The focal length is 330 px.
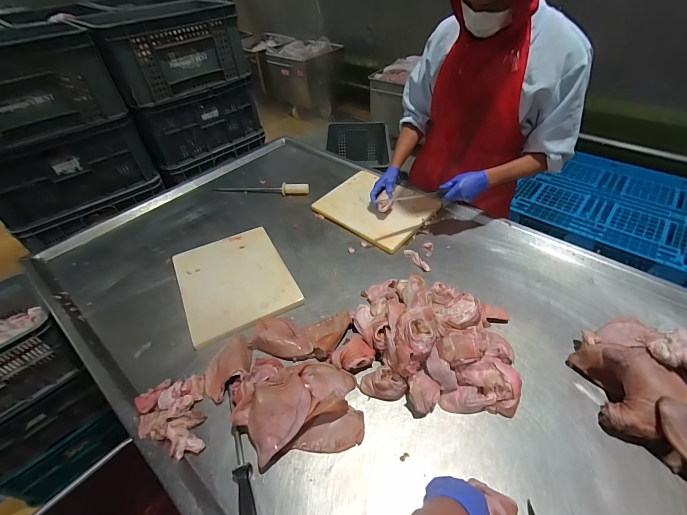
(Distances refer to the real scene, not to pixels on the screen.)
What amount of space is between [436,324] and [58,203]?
1.264 meters

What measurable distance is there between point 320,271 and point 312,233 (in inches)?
6.73

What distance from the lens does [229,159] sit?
149.0 cm

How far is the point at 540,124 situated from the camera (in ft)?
3.055

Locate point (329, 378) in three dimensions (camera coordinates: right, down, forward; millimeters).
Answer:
(-32, 283, 769)

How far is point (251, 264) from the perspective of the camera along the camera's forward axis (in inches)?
39.45

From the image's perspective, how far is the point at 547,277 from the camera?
95.5 cm

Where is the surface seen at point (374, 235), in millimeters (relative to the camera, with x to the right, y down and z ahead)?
(103, -74, 1098)

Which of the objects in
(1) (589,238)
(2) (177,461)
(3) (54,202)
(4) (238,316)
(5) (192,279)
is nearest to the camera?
(2) (177,461)

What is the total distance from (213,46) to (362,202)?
812mm

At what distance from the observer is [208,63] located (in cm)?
125.1

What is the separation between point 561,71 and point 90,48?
1333 mm

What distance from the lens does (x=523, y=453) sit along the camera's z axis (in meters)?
0.651

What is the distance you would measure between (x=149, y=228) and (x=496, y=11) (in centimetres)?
120.8

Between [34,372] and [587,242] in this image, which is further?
[587,242]

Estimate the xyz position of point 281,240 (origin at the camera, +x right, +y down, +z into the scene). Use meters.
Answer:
(-0.204, -0.056, 1.090)

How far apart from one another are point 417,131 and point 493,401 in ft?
2.983

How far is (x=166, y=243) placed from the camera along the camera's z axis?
3.671 feet

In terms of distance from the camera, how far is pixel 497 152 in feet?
3.271

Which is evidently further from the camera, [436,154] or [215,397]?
[436,154]

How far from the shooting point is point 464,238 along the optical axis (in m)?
1.069

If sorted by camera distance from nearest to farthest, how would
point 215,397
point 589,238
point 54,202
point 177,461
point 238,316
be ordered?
point 177,461, point 215,397, point 238,316, point 54,202, point 589,238

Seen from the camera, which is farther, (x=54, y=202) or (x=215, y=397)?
(x=54, y=202)
